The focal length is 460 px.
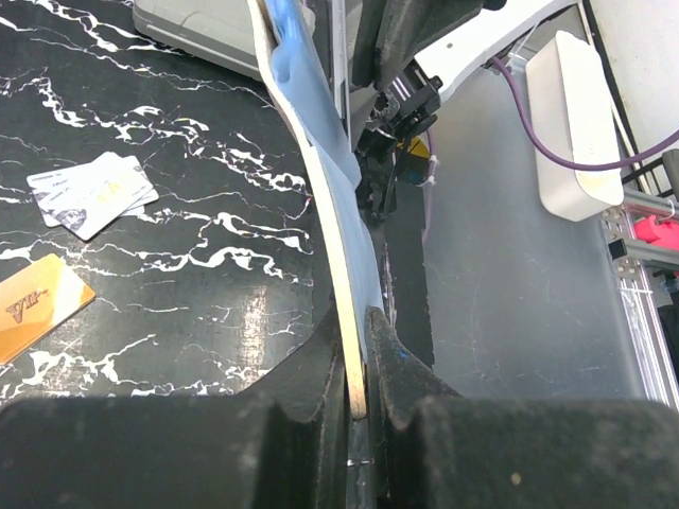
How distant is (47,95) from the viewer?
477 millimetres

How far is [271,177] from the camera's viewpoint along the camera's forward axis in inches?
21.55

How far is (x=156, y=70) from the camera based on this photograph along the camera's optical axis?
53.8 centimetres

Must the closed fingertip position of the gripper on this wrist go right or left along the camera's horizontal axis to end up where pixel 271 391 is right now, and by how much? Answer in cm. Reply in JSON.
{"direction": "left", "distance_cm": 1.7}

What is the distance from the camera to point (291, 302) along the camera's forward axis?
0.500 m

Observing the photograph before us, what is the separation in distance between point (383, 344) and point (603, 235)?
31.40 inches

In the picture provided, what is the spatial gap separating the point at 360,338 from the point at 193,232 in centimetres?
41.4

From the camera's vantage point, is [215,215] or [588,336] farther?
[588,336]

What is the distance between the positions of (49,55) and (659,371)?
0.931 metres

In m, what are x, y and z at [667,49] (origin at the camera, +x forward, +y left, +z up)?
(2.172, -1.626, 1.017)

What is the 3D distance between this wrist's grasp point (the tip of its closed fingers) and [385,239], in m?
0.435

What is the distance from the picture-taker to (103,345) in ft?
1.365

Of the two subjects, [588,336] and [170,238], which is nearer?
[170,238]

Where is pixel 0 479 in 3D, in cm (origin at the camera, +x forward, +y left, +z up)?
(3.1, 2.2, -1.5)

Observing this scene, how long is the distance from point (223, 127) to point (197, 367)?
277 mm

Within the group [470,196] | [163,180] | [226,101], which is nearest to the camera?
[163,180]

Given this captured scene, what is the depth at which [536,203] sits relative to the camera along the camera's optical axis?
72.5cm

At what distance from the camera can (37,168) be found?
1.472 feet

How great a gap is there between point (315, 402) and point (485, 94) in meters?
0.805

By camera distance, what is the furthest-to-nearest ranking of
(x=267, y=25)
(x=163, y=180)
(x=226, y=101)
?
(x=226, y=101) → (x=163, y=180) → (x=267, y=25)

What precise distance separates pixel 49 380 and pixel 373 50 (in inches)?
15.41

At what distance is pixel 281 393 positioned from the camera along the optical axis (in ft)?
0.256

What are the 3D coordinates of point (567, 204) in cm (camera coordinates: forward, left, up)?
(69.8, -35.6, 7.9)

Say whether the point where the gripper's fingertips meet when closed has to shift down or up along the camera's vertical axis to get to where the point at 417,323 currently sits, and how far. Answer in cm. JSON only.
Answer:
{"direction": "down", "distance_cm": 6.5}

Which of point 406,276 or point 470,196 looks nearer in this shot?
point 406,276

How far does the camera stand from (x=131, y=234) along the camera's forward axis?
46.0cm

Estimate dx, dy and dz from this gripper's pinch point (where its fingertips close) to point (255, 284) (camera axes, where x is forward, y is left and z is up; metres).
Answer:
(0.343, 0.094, -0.013)
